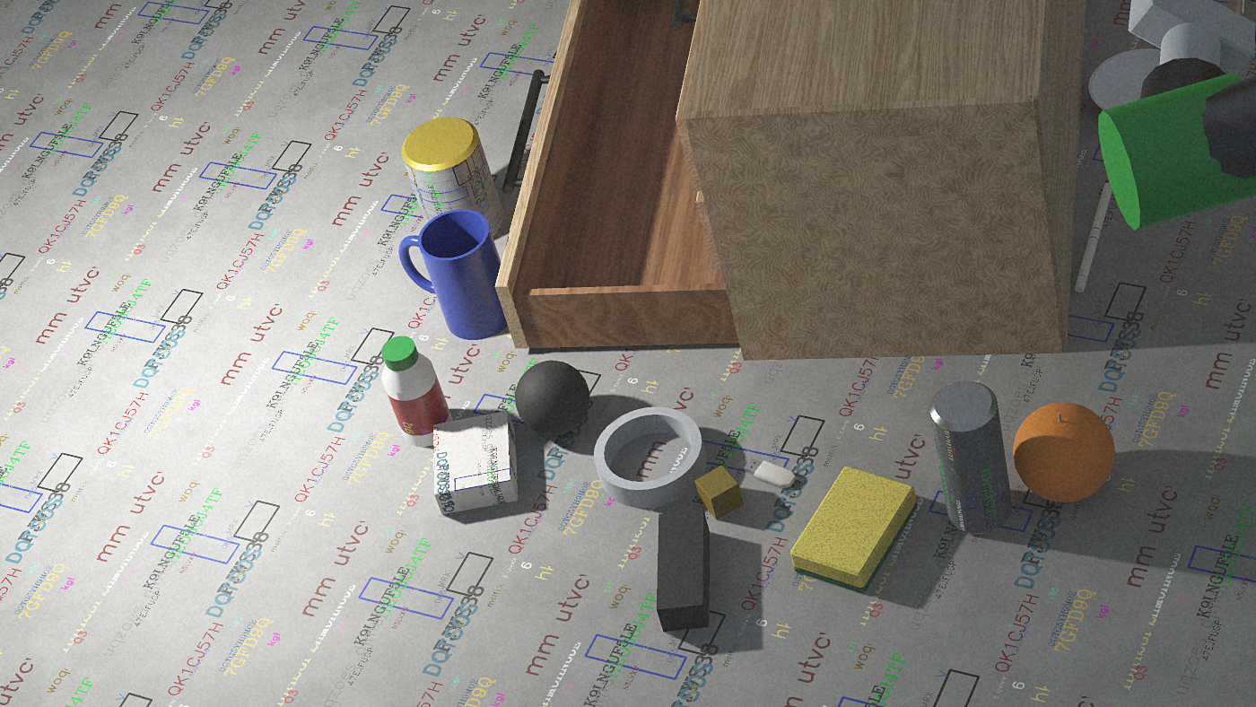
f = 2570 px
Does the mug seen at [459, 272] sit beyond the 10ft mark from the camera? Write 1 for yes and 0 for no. 0
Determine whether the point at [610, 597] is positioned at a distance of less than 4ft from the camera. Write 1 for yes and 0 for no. 0
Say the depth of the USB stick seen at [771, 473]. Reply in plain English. The range from the camera to the USB stick seen at [771, 473] is 7ft.
